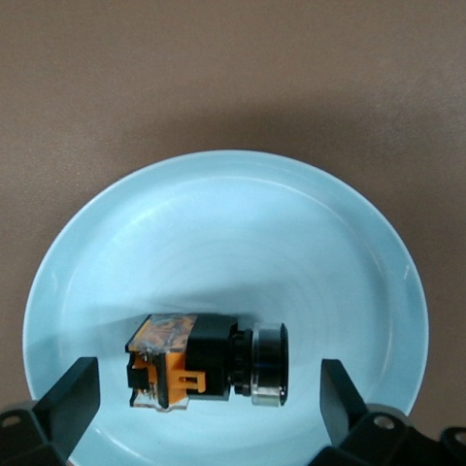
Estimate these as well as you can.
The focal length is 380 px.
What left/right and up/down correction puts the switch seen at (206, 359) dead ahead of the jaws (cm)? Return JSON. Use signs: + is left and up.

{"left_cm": 0.0, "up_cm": 1.4}

